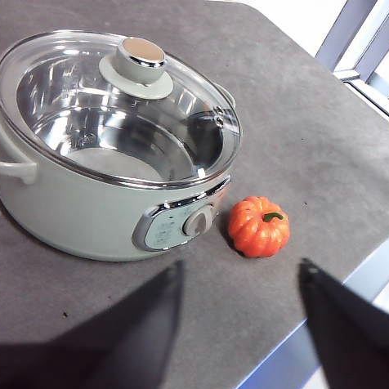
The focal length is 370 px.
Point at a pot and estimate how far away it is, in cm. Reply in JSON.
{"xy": [97, 197], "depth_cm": 31.4}
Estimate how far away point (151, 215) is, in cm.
33.8
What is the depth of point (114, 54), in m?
0.35
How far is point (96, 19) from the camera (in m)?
0.74
